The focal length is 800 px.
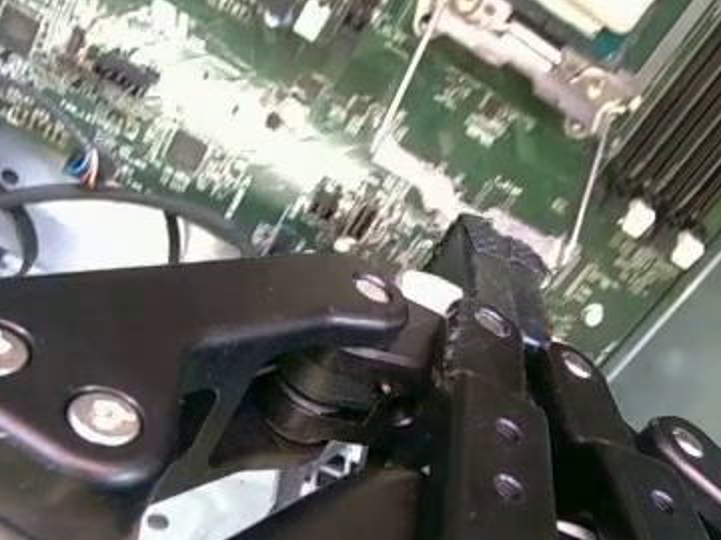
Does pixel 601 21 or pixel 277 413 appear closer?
pixel 277 413

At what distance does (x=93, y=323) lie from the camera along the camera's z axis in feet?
0.27

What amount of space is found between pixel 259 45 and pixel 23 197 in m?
0.09

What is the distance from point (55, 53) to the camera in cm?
25.0

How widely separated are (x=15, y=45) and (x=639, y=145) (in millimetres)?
192

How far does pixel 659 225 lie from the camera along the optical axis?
0.24m

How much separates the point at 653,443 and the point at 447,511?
0.05 m

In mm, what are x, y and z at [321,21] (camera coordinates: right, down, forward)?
(-10, -68, 223)

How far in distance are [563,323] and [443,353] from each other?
181 millimetres

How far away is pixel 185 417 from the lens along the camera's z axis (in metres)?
0.10

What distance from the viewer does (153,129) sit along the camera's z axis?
25.9 cm

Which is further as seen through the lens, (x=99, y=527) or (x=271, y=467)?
(x=271, y=467)

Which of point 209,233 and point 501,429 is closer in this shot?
point 501,429

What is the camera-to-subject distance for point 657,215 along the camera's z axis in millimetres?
245

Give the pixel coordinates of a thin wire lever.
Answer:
(589, 191)

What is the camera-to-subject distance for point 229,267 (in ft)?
0.34

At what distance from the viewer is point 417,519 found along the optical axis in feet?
0.26

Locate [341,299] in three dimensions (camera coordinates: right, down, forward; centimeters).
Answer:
(-0.2, 0.4, 11.1)
